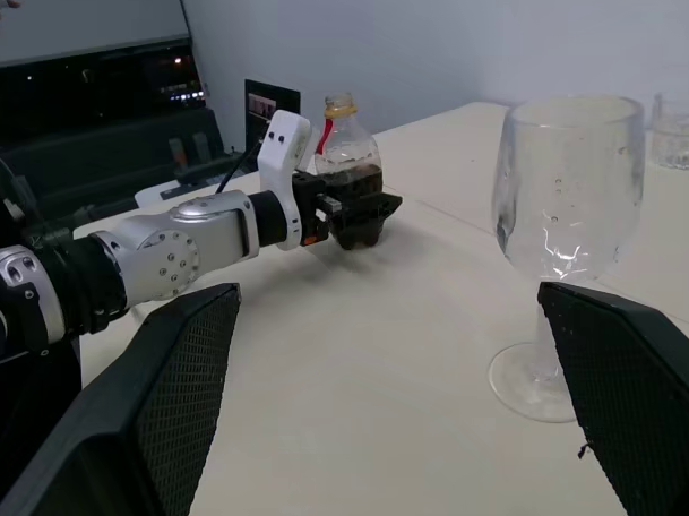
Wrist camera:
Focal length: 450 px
Question: Looking at this photo, what's the depth of the spot at pixel [370, 191] in cm? Reply in plain English.
Answer: The camera sees the spot at pixel [370, 191] at a depth of 42.8 cm.

Question: Need depth of the spot at pixel [205, 400] from the camera. Report lengths in cm. Reply in plain English.
Answer: The camera depth at the spot at pixel [205, 400] is 8.1 cm.

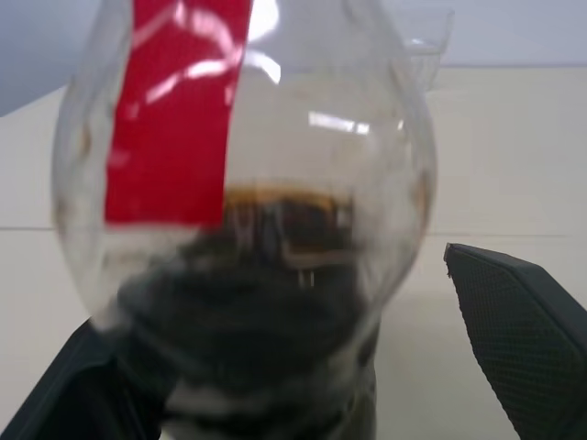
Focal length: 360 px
Question: Looking at this photo, what's the depth of the spot at pixel [571, 316] in cm? Reply in plain English.
Answer: The camera sees the spot at pixel [571, 316] at a depth of 6.1 cm.

Question: Need depth of the spot at pixel [76, 367] from the camera. Report lengths in cm. Reply in plain English.
Answer: The camera depth at the spot at pixel [76, 367] is 6.2 cm.

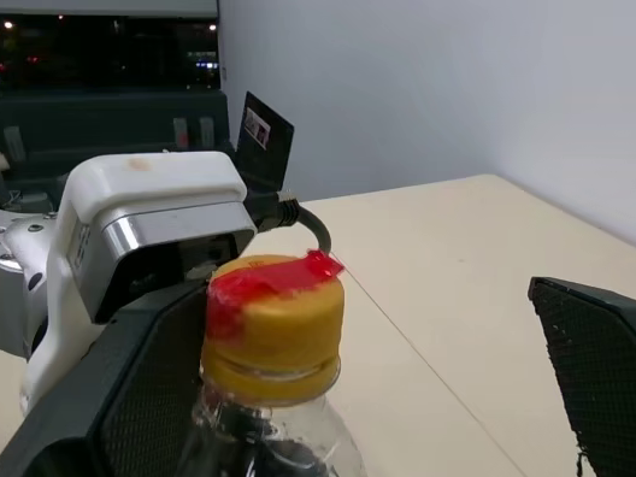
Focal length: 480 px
Question: Looking at this photo, what's the depth of the spot at pixel [618, 419] in cm? Reply in plain English.
Answer: The camera sees the spot at pixel [618, 419] at a depth of 7.3 cm.

Question: Need depth of the spot at pixel [123, 181] from the camera. Report lengths in cm. Reply in plain English.
Answer: The camera depth at the spot at pixel [123, 181] is 11.2 cm.

